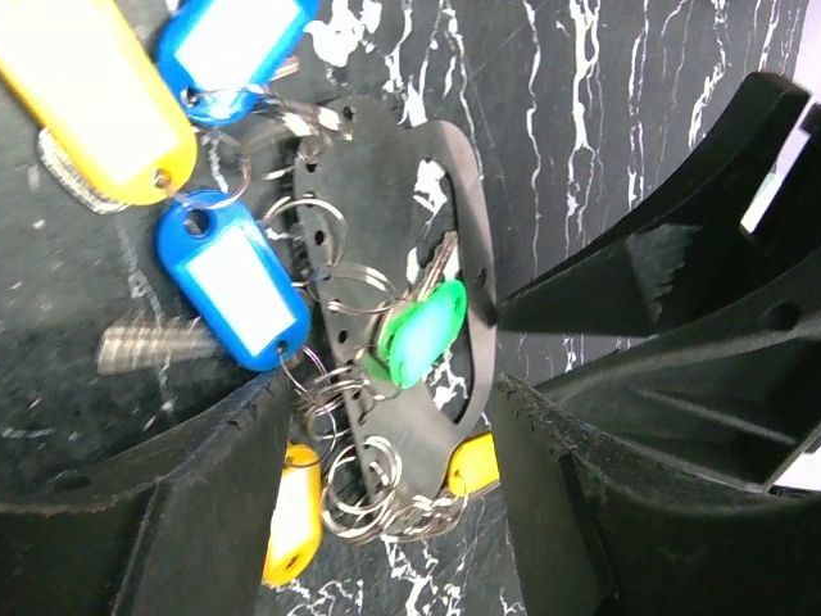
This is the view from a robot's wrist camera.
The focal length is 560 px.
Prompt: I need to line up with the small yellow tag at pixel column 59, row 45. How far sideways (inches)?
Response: 2.1 inches to the left

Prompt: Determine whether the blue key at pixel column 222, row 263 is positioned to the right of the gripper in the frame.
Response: No

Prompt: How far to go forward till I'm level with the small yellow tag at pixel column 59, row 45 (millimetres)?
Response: 12 millimetres

